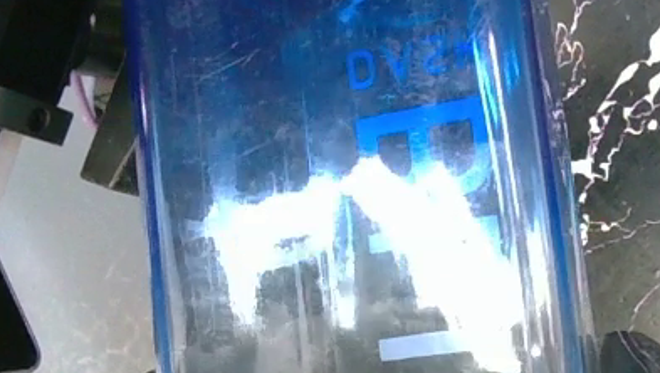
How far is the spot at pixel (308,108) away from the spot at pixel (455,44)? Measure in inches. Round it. approx. 1 in
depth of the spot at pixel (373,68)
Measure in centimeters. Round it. approx. 11 cm
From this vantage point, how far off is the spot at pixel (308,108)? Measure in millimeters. approx. 111 mm
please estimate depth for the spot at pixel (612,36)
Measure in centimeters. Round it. approx. 33 cm
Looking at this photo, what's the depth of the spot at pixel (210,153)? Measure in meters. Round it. approx. 0.12 m
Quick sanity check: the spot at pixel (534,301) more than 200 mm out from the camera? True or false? false
